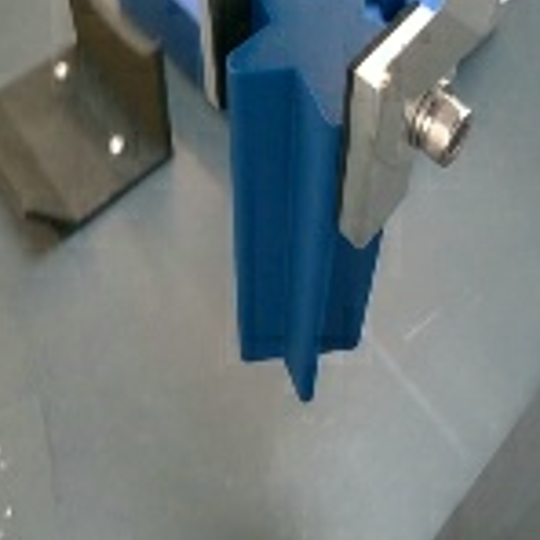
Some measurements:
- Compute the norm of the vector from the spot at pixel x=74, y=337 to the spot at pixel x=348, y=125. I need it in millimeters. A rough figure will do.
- 269 mm
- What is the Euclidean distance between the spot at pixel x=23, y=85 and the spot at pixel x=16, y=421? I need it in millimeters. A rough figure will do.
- 200 mm
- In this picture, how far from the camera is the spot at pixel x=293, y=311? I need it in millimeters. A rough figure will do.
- 170 mm
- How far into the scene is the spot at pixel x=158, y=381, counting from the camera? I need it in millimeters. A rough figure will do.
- 329 mm
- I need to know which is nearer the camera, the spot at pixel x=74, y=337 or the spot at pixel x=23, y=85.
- The spot at pixel x=74, y=337
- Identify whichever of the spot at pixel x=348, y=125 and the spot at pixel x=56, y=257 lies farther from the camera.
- The spot at pixel x=56, y=257
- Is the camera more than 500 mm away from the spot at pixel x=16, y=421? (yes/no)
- No
